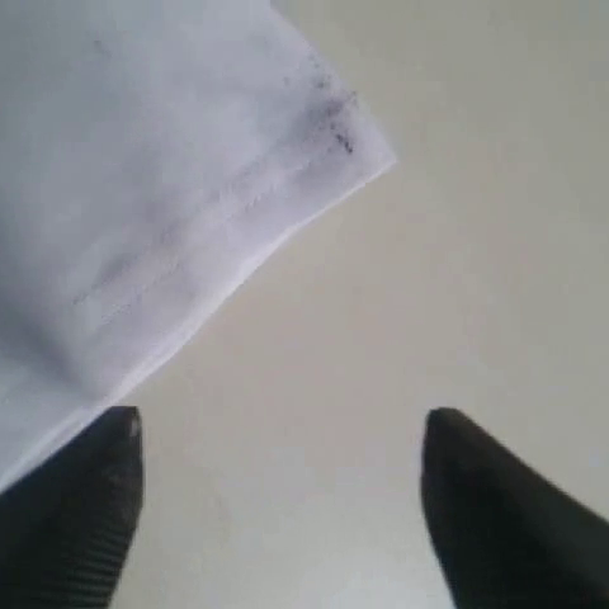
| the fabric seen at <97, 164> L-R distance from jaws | left by 44 mm |
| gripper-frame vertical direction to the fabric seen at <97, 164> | up |
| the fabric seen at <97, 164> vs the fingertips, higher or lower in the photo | higher |
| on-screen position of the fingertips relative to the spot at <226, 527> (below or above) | above |
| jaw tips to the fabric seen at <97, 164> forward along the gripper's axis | 52 mm |
